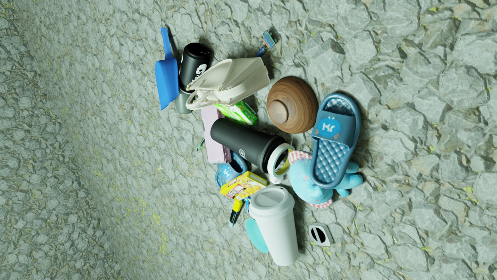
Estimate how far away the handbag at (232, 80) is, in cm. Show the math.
Opposite edges: (185, 105), (263, 62)
Actual size parallel to the image plane ≈ 23.0 cm
Apparent size = √((263 − 185)² + (105 − 62)²) = 89 px
Focal length ≈ 360 px
Distance from the camera = focal length × actual size / apparent size = 360 × 23.0 / 89 = 93.0 cm
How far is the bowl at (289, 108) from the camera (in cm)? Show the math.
Opposite edges: (292, 76), (292, 133)
Actual size parallel to the image plane ≈ 14.2 cm
Apparent size = 133 − 76 = 57 px
Distance from the camera = focal length × actual size / apparent size = 360 × 14.2 / 57 = 89.7 cm
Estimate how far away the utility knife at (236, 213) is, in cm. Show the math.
Opposite edges: (239, 200), (231, 227)
Actual size parallel to the image plane ≈ 10.0 cm
Apparent size = √((239 − 231)² + (227 − 200)²) = 28 px
Distance from the camera = focal length × actual size / apparent size = 360 × 10.0 / 28 = 128.6 cm
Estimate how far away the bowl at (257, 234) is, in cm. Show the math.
Opposite edges: (247, 218), (263, 252)
Actual size parallel to the image plane ≈ 12.1 cm
Apparent size = √((263 − 247)² + (252 − 218)²) = 38 px
Distance from the camera = focal length × actual size / apparent size = 360 × 12.1 / 38 = 114.6 cm
